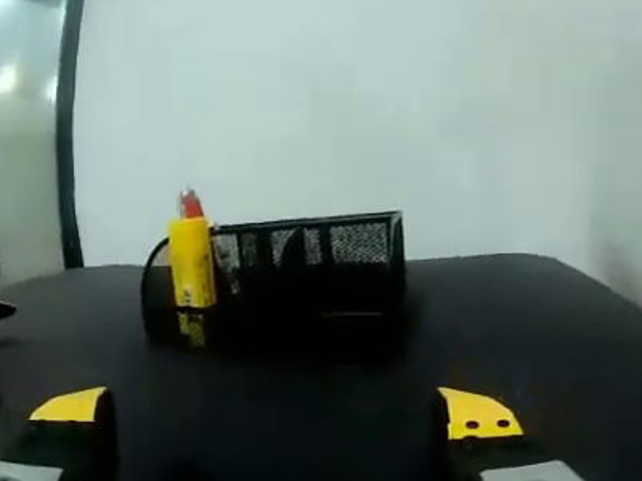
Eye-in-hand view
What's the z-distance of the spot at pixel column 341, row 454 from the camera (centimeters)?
About 9.8 centimeters
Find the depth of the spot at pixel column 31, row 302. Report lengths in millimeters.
About 379 millimeters
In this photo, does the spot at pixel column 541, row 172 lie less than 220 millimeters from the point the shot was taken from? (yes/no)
No
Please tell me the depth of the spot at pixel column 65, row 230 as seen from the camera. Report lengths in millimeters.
About 875 millimeters
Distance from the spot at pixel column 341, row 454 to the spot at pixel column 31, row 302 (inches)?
About 21.0 inches
